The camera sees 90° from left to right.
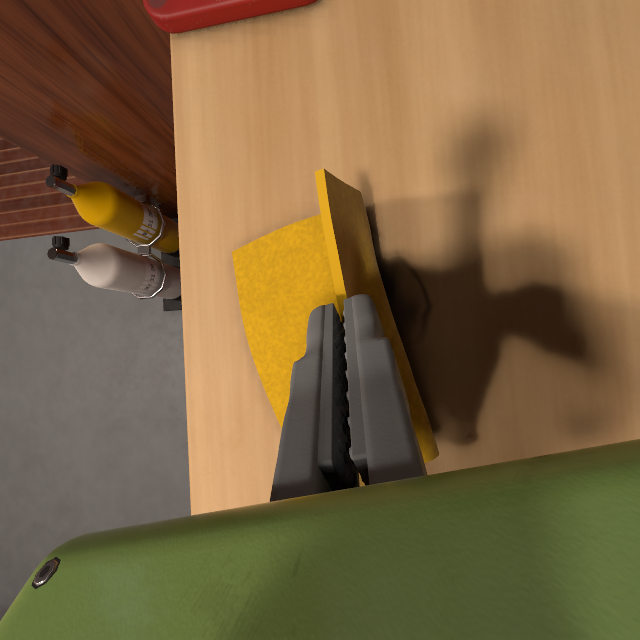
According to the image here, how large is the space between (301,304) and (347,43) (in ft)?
0.561

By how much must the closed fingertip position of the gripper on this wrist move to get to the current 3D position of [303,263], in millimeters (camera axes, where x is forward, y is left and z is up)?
(55, 22, 27)

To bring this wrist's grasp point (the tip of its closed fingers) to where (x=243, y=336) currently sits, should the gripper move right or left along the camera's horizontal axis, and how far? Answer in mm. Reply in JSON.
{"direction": "left", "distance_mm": 62}

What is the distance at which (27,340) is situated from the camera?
1266 millimetres

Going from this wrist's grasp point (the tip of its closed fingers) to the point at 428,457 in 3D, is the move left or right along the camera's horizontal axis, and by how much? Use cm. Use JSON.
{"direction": "right", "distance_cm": 4.4}

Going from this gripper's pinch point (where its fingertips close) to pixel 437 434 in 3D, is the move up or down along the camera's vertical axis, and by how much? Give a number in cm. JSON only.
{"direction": "down", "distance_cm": 7.6}

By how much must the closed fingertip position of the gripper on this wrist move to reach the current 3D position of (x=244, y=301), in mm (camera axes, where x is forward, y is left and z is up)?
(59, 60, 3)

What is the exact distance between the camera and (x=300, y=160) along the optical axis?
20.8 centimetres

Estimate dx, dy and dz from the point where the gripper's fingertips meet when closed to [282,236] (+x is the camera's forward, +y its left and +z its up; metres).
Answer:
(0.056, 0.035, 0.044)

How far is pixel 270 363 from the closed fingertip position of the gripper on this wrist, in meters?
0.078

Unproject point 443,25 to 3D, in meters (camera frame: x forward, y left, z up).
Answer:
(0.197, -0.076, 0.182)

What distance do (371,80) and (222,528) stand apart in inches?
9.61

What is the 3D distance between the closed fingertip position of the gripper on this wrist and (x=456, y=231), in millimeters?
95

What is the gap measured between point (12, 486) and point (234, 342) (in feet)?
5.506

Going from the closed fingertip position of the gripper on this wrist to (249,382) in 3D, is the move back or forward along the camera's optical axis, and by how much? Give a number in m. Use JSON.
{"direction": "forward", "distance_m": 0.062}

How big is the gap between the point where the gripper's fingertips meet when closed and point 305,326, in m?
0.058

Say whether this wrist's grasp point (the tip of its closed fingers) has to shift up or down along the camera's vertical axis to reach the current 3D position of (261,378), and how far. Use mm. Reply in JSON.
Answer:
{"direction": "down", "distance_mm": 45}

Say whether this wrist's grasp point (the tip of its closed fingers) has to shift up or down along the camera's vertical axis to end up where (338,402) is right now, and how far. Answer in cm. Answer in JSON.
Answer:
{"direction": "down", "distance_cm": 3.0}

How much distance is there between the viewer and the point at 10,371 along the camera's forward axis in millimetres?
1272

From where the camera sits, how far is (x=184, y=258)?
0.714ft
